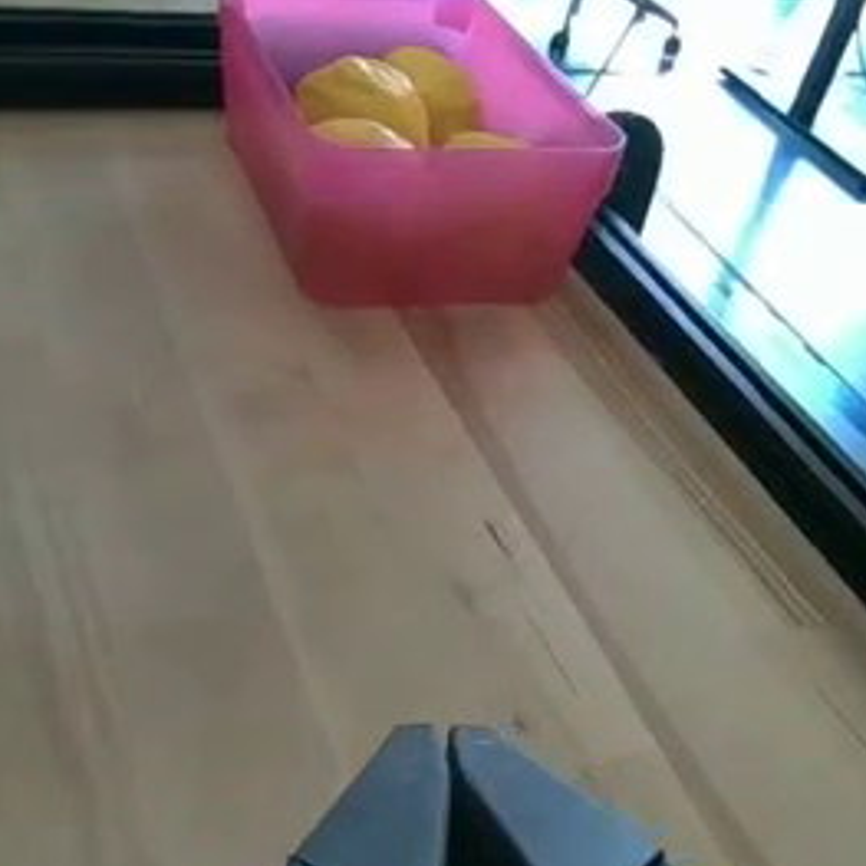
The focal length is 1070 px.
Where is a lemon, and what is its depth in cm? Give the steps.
Location: (357, 87)
Edge pixels: (302, 83), (421, 107)
Apparent size = sqrt((421 - 302)^2 + (107 - 83)^2) = 121 px
True size: about 5.2 cm
Depth = focal length * true size / apparent size = 1070 * 5.2 / 121 = 46.0 cm
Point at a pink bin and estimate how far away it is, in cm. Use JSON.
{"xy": [409, 225], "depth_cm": 39.1}
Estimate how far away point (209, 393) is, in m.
0.367
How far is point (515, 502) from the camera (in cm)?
34.9
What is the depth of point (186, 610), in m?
0.296
